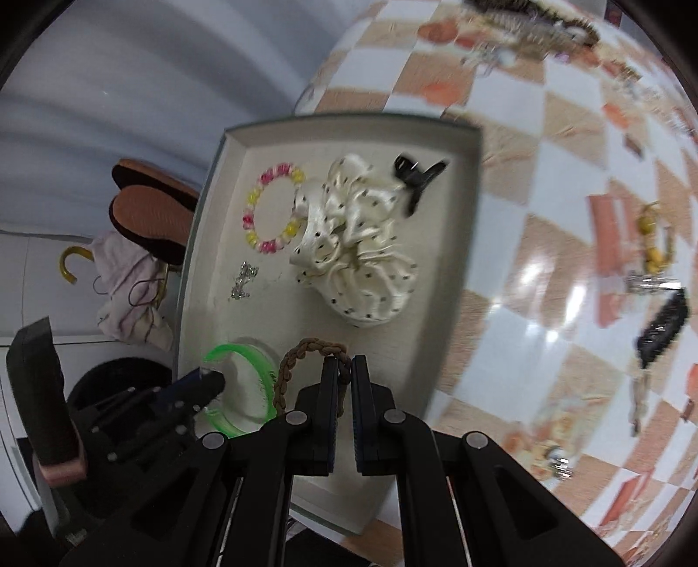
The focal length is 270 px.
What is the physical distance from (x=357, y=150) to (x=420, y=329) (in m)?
0.136

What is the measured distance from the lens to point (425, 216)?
0.161 metres

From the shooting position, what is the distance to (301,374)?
0.628ft

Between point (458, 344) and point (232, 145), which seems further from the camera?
point (232, 145)

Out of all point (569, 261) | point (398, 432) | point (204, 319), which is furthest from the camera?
point (204, 319)

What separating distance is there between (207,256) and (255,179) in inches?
3.24

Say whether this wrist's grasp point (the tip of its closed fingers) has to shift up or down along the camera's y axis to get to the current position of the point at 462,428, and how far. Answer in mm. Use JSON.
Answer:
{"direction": "down", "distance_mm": 52}

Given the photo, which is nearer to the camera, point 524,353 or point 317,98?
point 524,353

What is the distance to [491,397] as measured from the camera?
0.482 ft

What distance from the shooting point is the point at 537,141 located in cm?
13.2

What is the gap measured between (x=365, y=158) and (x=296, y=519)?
1.098 ft

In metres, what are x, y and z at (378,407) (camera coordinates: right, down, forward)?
(0.012, 0.036, 0.082)

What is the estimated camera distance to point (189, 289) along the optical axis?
0.700 ft

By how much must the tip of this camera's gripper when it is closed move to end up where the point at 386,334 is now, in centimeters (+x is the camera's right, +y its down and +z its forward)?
(2.8, -1.3, 4.1)

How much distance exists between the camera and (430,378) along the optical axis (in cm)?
15.8

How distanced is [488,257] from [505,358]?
6.6 centimetres

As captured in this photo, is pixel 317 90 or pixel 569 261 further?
pixel 317 90

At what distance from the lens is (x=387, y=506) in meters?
0.169

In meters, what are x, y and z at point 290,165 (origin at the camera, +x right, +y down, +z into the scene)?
(-0.042, -0.108, 0.199)

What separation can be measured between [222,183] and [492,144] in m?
0.226

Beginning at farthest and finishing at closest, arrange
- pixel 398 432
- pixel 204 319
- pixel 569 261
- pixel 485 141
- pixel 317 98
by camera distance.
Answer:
pixel 204 319
pixel 317 98
pixel 485 141
pixel 569 261
pixel 398 432

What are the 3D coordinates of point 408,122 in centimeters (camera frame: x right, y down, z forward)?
(4.2, -11.0, 13.9)

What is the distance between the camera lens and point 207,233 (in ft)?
0.707

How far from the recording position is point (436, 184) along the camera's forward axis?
158mm

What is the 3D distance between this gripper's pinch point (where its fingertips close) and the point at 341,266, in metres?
0.059

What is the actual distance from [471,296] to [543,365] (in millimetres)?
70

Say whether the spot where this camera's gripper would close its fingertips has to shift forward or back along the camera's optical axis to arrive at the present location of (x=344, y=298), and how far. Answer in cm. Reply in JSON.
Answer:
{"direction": "forward", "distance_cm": 2.7}
